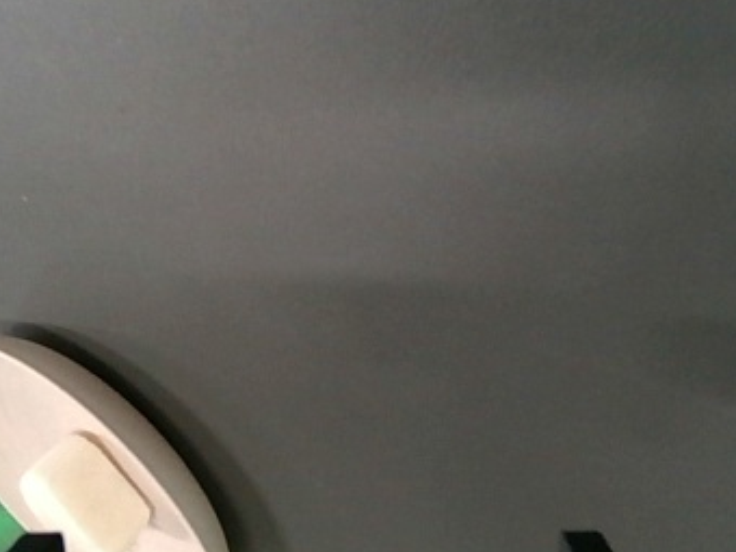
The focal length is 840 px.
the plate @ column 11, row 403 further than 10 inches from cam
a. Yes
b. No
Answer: a
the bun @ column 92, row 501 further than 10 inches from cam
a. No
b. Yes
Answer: b
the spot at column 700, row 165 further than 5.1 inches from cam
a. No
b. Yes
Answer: b
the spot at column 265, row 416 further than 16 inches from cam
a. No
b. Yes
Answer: a
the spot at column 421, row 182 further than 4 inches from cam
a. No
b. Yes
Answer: b
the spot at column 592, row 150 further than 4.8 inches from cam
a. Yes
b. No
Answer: a
